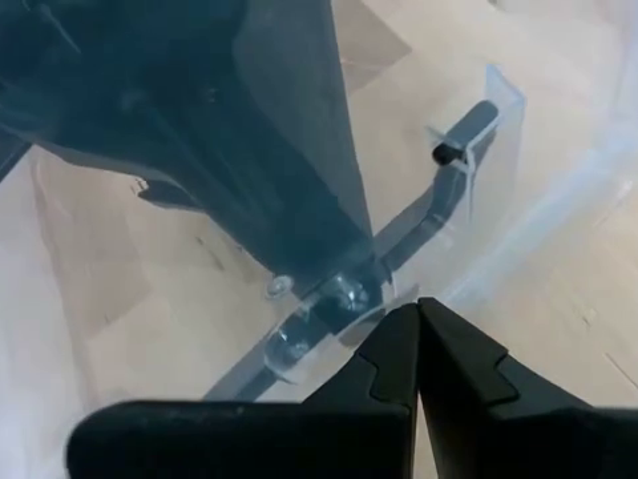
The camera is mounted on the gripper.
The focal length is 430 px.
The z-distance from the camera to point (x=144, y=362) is 22 cm.
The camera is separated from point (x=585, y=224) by 16 cm.
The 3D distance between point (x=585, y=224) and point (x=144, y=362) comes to 21 cm.
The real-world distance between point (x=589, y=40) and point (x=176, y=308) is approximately 24 cm.
